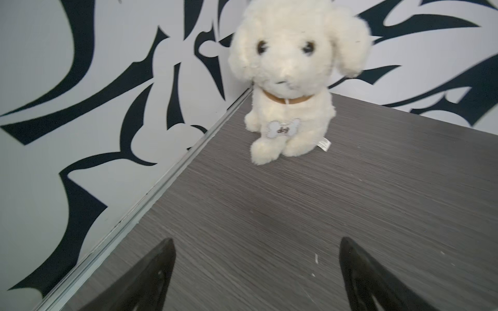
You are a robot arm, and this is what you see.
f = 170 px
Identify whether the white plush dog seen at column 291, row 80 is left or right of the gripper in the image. Right.
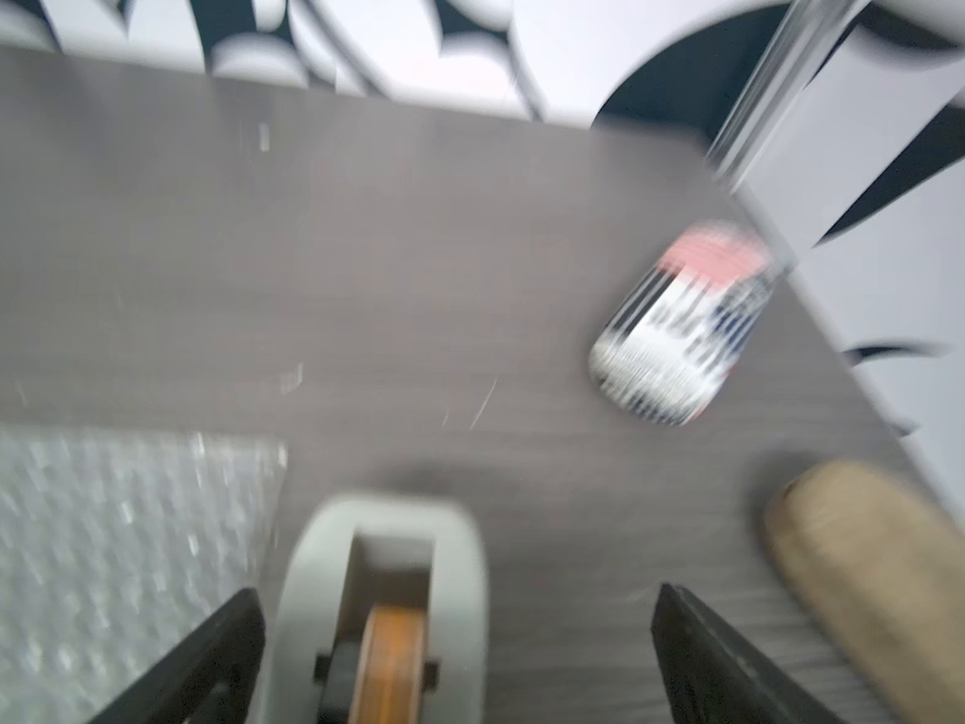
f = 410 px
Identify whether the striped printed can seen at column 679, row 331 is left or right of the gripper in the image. Right.
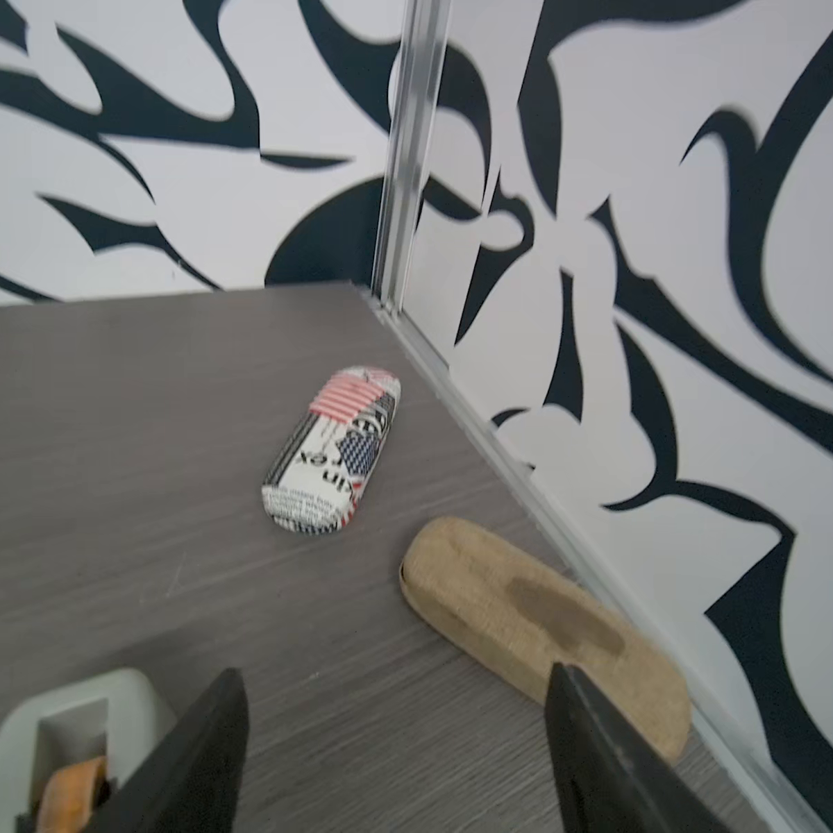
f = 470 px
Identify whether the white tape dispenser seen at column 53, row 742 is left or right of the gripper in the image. Left.
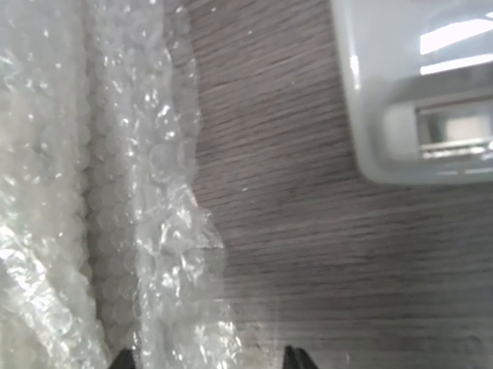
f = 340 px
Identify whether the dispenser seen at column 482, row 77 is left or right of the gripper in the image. Right.
